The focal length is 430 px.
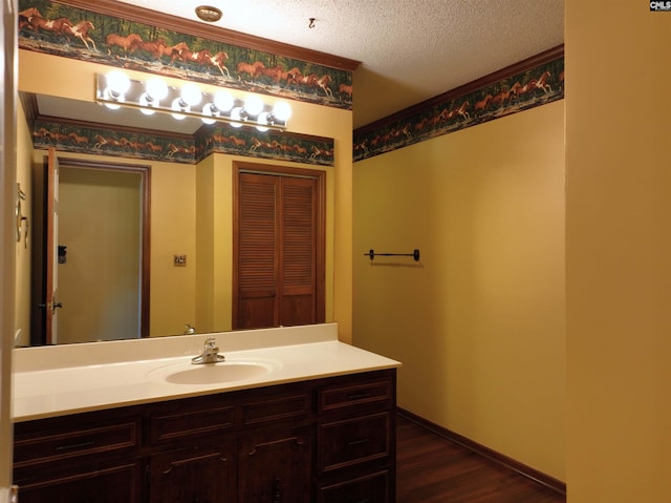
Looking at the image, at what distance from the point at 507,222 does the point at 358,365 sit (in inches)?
56.3

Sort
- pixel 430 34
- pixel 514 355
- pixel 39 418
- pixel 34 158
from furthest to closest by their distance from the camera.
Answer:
pixel 514 355, pixel 430 34, pixel 34 158, pixel 39 418

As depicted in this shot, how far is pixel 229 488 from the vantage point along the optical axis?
169 centimetres

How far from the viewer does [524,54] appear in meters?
2.53

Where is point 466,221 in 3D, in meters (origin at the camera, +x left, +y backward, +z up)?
(-0.91, -3.03, 0.21)

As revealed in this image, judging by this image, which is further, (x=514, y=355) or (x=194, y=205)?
(x=514, y=355)

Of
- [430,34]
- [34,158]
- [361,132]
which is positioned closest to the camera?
[34,158]

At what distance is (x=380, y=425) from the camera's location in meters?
2.01

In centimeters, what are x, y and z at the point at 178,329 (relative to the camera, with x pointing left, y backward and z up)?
(79, -218, -39)

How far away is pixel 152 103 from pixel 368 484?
81.4 inches

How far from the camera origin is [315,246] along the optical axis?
101 inches

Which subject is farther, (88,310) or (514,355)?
(514,355)

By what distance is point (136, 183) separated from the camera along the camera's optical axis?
2135 mm

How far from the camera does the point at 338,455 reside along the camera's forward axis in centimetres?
191

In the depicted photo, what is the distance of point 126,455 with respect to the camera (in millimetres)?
1516

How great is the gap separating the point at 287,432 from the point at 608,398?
150 centimetres

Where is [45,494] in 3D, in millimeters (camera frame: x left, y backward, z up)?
(937, -1401, -783)

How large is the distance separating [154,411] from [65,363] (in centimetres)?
65

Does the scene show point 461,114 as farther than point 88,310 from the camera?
Yes

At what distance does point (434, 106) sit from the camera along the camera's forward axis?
325 centimetres

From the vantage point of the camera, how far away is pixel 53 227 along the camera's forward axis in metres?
1.97

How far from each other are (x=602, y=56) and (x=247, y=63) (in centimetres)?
214

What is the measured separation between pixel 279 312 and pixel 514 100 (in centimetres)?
194
